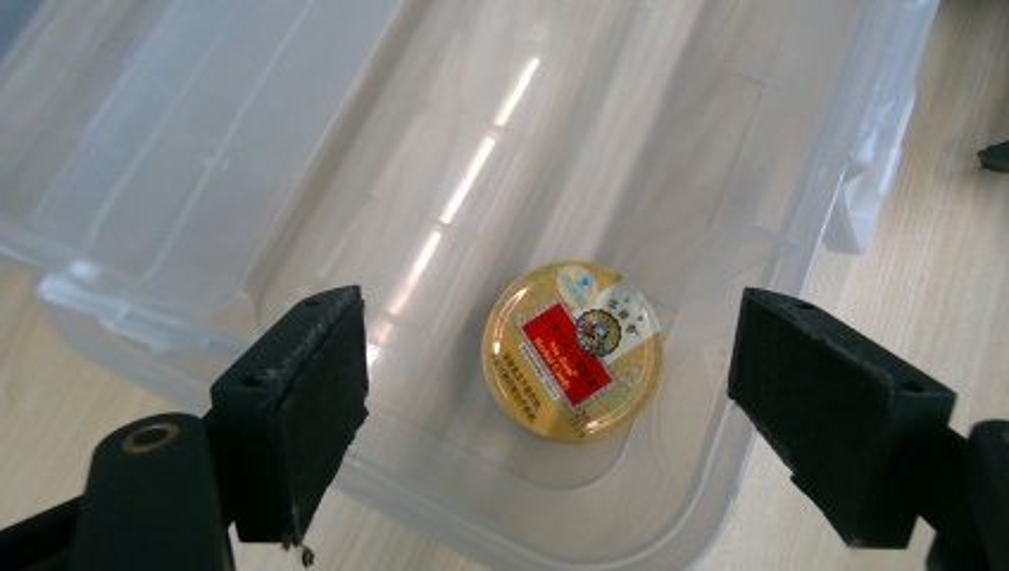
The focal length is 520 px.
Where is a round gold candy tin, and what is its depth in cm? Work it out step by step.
Position in the image: (572, 339)
Opposite edges: (572, 262), (572, 441)
Size in pixels = 441 − 262 = 179 px
Physical size ≈ 6.8 cm
Distance from the camera = focal length × physical size / size in pixels = 520 × 6.8 / 179 = 19.8 cm
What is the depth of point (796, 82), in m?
0.251
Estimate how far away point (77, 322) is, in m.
0.239
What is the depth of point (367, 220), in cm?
24.5
